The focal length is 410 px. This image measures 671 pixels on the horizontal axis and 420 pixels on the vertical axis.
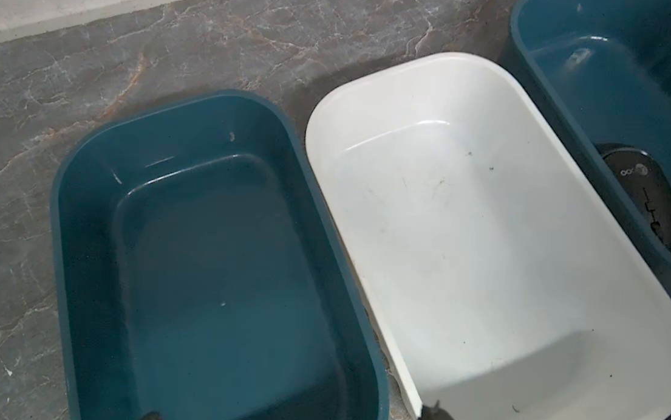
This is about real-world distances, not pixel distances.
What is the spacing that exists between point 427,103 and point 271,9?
0.188 metres

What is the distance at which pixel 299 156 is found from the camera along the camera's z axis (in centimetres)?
26.7

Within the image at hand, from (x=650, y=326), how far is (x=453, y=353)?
4.34 inches

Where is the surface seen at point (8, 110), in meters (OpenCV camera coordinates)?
(-0.296, -0.084, 0.340)

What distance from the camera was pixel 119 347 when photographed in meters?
0.262

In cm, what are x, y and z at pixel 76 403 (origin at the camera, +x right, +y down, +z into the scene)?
(-13.6, 9.5, 20.0)

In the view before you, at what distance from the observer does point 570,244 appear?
0.296 meters

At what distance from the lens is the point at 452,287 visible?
0.309 m

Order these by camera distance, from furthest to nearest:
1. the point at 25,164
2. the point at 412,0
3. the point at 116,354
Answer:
the point at 412,0 > the point at 25,164 > the point at 116,354

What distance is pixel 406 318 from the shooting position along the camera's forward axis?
296 millimetres

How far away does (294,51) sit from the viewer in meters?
0.388

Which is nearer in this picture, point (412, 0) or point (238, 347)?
point (238, 347)

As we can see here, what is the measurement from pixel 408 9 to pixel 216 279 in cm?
31.0

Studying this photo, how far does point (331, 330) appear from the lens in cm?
28.4

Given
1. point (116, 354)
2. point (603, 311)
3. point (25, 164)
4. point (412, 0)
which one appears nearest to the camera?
point (116, 354)

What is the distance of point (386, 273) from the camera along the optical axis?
30.8cm

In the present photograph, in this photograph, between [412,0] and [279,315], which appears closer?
[279,315]

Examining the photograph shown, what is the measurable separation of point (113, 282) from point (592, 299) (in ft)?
1.086

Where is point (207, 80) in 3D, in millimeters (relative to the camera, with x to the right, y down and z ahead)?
(-120, -112, 367)

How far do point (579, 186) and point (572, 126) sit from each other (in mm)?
41

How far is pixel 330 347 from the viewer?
0.923 feet

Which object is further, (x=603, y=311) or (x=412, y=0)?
(x=412, y=0)

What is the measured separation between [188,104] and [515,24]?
25.1 centimetres
